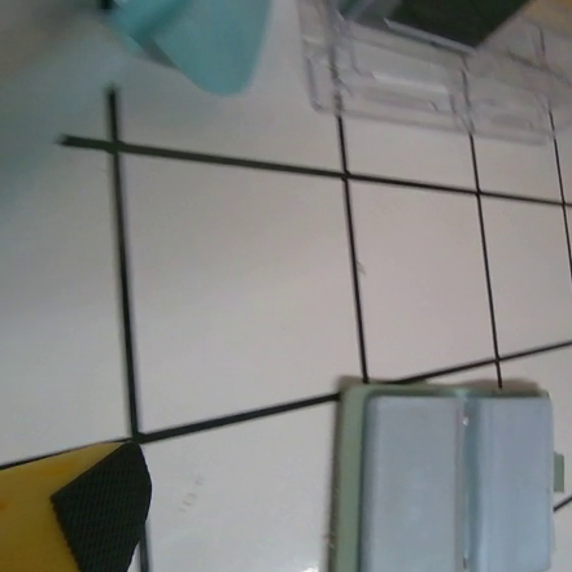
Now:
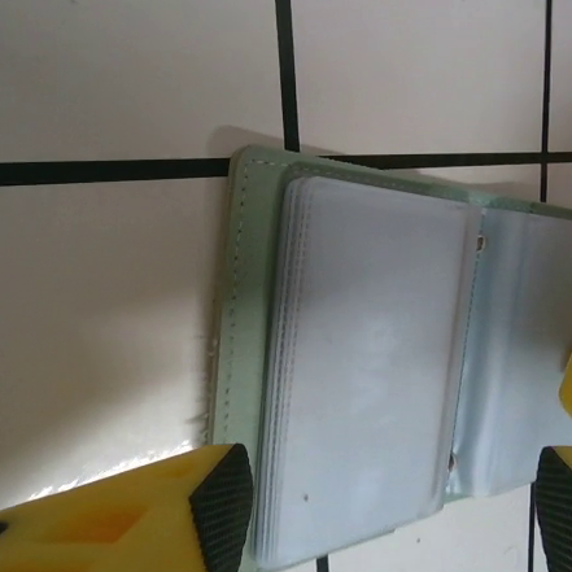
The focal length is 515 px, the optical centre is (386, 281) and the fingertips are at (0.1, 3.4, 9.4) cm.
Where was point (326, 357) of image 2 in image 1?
[390, 496]
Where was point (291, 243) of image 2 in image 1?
[370, 435]
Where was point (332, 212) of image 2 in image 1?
[388, 415]
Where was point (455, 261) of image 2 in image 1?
[453, 432]
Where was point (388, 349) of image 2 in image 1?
[422, 488]
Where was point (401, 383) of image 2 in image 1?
[430, 507]
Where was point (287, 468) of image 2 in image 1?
[374, 563]
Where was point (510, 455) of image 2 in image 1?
[501, 558]
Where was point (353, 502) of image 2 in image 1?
out of view
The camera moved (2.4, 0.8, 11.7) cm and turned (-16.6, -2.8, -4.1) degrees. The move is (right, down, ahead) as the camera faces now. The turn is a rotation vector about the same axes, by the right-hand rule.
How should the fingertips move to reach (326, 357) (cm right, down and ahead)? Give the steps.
In image 1: (390, 496)
Lens distortion: small
With the camera's turn undone = (390, 496) rotated by (16.6, 2.8, 4.1) degrees = (405, 337)
Disparity in x = 405 - 326 = 79 px
Pixels from centre = 405 - 386 = 19 px
Depth = (focal length * move right - pixels from centre * move ahead) / disparity = (515 * 2.4 - 19 * 11.7) / 79 = (1236 - 222.3) / 79 = 1013.7 / 79 = 12.8 cm
Right of the camera = (x - centre x) * depth / focal length = (326 - 386) * 12.8 / 515 = -1.5 cm
Down from the camera = (y - centre y) * depth / focal length = (357 - 281) * 12.8 / 515 = 1.9 cm
Offset = (right, down, depth) - fingertips = (-1.5, 1.9, 12.8) - (0.1, 3.4, 9.4) = (-1.6, -1.5, 3.4) cm
Between the fingers? no
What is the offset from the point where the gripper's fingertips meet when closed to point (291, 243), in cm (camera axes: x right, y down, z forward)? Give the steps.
In image 1: (370, 435)
Lens distortion: small
With the camera's turn undone = (370, 435) rotated by (16.6, 2.8, 4.1) degrees = (390, 281)
Disparity in x = 390 - 291 = 99 px
Pixels from centre = 390 - 386 = 4 px
Depth = (focal length * move right - pixels from centre * move ahead) / disparity = (515 * 2.4 - 4 * 11.7) / 99 = (1236 - 46.8) / 99 = 1189.2 / 99 = 12.0 cm
Right of the camera = (x - centre x) * depth / focal length = (291 - 386) * 12.0 / 515 = -2.2 cm
Down from the camera = (y - centre y) * depth / focal length = (243 - 281) * 12.0 / 515 = -0.9 cm
Offset = (right, down, depth) - fingertips = (-2.2, -0.9, 12.0) - (0.1, 3.4, 9.4) = (-2.3, -4.3, 2.6) cm
Between the fingers? no
